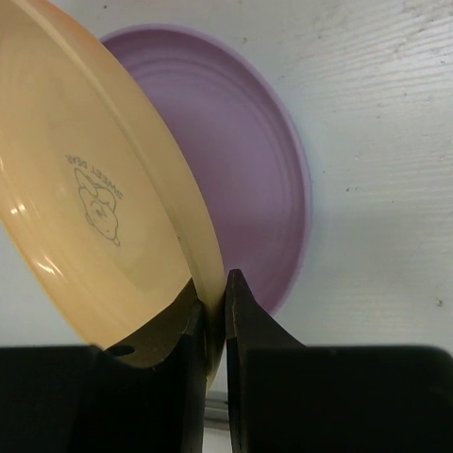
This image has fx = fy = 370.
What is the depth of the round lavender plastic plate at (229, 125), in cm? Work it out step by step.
Actual size ≈ 15.3 cm
Edge pixels: (167, 26), (299, 269)
Apparent size = √((299 - 167)² + (269 - 26)²) = 277 px
Distance from the camera = focal length · actual size / apparent size = 370 · 15.3 / 277 = 20.4 cm
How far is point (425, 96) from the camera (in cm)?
19.2
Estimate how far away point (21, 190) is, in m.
0.194
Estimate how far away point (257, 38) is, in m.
0.217
